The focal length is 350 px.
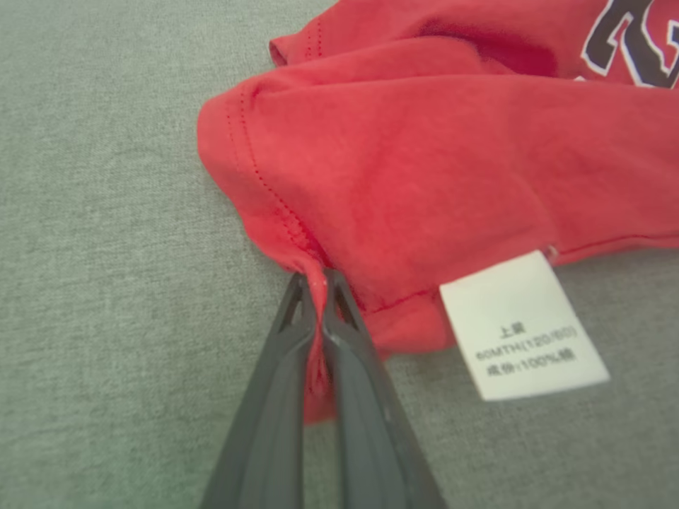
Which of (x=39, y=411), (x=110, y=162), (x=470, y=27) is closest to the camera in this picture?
(x=39, y=411)

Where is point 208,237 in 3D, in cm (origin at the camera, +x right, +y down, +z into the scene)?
(-4.5, -0.6, 11.3)

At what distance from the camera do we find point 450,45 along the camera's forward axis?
0.444 ft

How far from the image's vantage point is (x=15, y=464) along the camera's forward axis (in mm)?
75

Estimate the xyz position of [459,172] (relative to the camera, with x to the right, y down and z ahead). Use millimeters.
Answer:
(36, -25, 106)

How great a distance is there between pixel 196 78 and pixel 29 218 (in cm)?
9.6

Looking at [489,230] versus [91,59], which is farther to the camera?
[91,59]

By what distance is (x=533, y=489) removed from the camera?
0.095 m

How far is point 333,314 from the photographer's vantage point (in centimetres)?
8.5

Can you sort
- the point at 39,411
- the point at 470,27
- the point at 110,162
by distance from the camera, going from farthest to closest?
the point at 470,27 > the point at 110,162 > the point at 39,411

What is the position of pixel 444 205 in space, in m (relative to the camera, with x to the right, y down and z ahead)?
(0.031, -0.015, 0.104)

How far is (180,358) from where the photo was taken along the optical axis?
0.093m

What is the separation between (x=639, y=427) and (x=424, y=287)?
0.083m

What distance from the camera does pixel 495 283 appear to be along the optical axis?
9.7 centimetres

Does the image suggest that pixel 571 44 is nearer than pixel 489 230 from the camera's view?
No

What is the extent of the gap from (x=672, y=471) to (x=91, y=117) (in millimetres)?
246

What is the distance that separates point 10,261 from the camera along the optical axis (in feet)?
0.323

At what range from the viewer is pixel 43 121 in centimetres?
13.1

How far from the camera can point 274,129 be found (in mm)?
111

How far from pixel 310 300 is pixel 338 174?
4.0cm

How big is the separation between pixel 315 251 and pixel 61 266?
0.276 feet

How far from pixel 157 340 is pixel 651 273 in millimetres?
179
